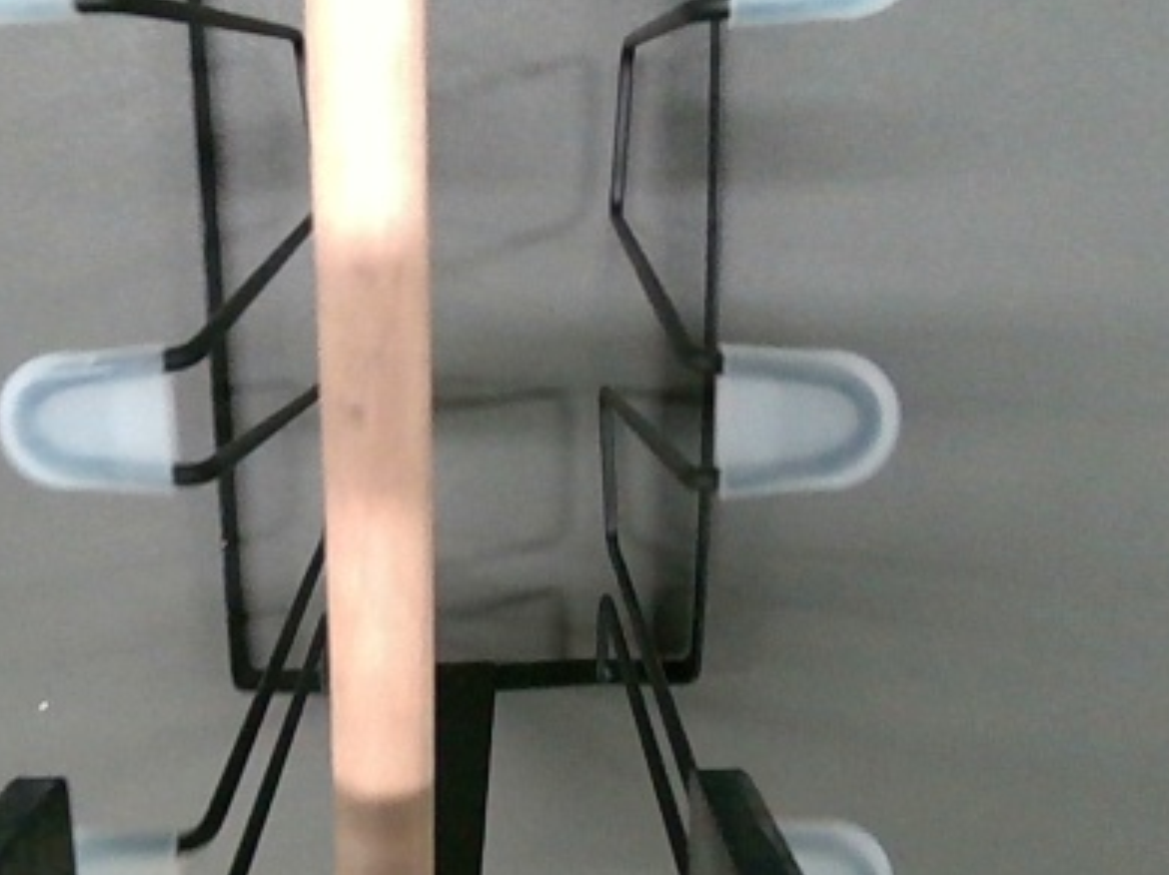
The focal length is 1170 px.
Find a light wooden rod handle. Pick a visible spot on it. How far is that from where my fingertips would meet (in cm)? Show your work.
Where the fingertips would meet: at (386, 859), depth ≈ 16.4 cm
Light wooden rod handle: at (370, 409), depth ≈ 13.4 cm
Ahead = object depth - fingertip depth = 13.4 - 16.4 = -3.0 cm
Right of the fingertips ≈ 0.0 cm
Down from the fingertips ≈ -6.4 cm
Straight-line distance = √(ahead² + right² + down²) = √((-3.0)² + 0.0² + (-6.4)²) = 7.1 cm
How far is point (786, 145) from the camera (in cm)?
29.5
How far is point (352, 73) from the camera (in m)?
0.12
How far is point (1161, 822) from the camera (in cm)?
33.6
